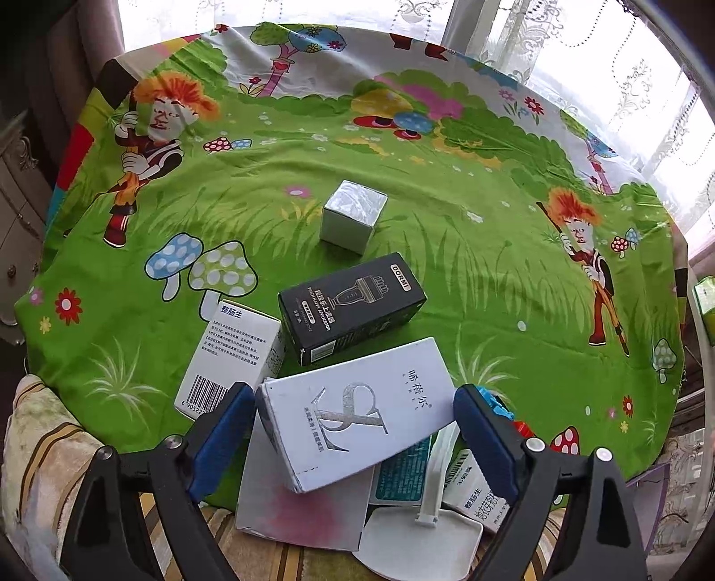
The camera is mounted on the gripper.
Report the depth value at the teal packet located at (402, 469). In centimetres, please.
Depth: 13 cm.
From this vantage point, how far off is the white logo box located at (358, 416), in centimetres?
About 10 cm from the camera.
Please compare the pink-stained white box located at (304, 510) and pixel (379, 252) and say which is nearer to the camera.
The pink-stained white box located at (304, 510), by the look of it.
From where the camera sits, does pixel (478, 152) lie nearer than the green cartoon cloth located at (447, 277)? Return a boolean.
false
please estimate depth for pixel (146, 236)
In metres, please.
Its depth is about 0.19 m.
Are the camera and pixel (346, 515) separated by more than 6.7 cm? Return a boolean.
true
